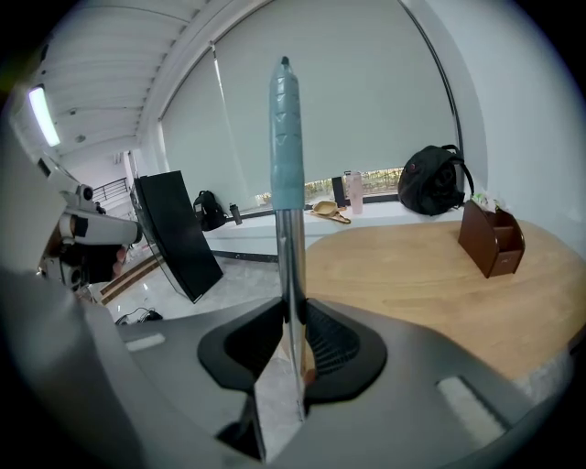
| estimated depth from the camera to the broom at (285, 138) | 3.3 inches |
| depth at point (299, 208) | 3.6 inches |
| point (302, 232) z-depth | 3.8 inches |
